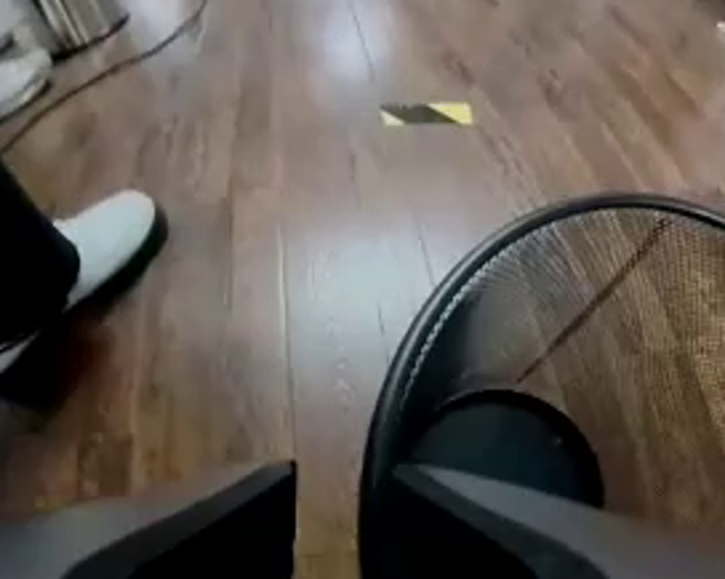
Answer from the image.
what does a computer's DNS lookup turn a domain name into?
an IP address
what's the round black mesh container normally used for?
holding trash
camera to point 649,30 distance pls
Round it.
28in
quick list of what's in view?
mesh bin, shoes, striped tape, cable, wood floor, gripper jaws
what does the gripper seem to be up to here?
It looks like it's reaching for or dropping something into the mesh bin, but the jaws look empty so it's hard to be sure.
